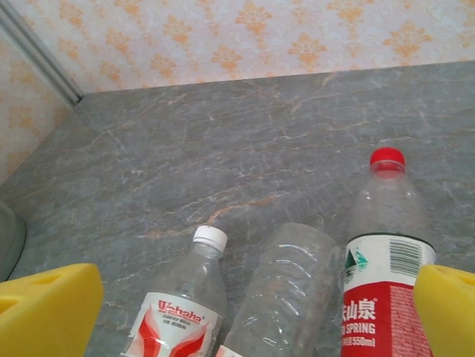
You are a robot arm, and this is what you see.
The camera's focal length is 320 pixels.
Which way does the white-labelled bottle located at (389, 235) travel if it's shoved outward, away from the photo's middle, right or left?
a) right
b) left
a
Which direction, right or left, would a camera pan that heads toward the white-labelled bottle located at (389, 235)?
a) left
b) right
b
